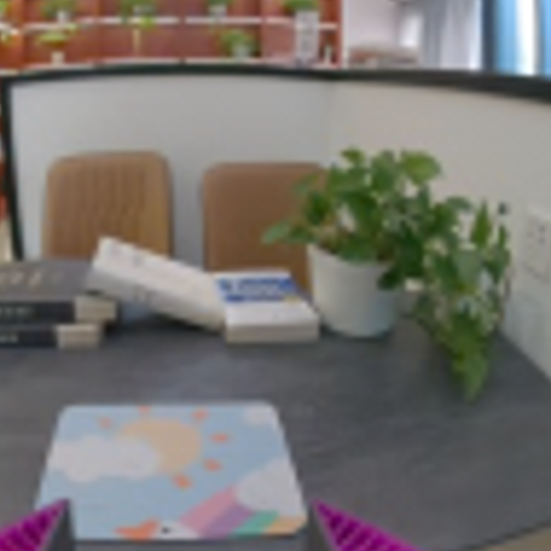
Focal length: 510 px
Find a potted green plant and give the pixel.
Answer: x=414, y=246
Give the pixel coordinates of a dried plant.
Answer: not in the image
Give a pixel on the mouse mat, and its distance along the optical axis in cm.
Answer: x=171, y=472, 48 centimetres
